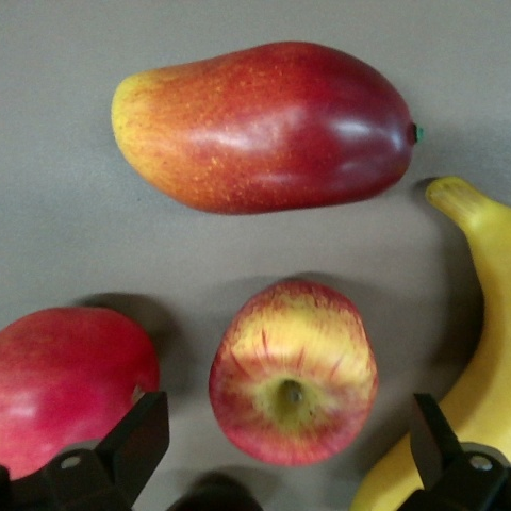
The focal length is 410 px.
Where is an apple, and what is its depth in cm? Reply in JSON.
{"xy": [294, 382], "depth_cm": 16.5}
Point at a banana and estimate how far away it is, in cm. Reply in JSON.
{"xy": [507, 394], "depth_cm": 18.5}
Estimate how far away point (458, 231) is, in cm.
20.7
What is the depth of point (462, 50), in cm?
18.8
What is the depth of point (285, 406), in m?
0.165
